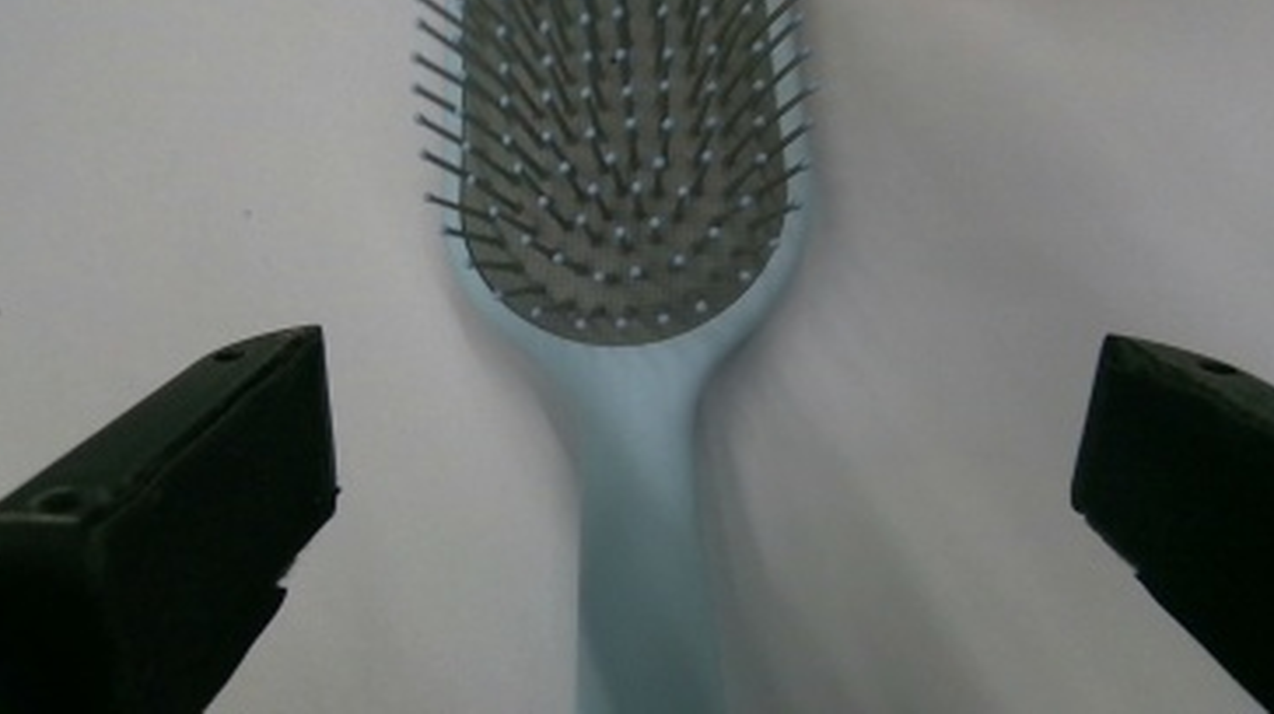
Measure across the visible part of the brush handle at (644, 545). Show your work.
Physical size: about 2.1 cm
Endpoints: (584, 547), (703, 545)
Size in pixels = sqrt((703 - 584)^2 + (547 - 545)^2) = 119 px
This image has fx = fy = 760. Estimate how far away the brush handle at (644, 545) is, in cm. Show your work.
Distance = focal length * physical size / size in pixels = 760 * 2.1 / 119 = 13.4 cm
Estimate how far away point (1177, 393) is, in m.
0.075
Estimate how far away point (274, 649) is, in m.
0.149
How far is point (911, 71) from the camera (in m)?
0.165
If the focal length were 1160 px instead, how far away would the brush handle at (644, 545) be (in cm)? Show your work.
Distance = focal length * physical size / size in pixels = 1160 * 2.1 / 119 = 20.5 cm
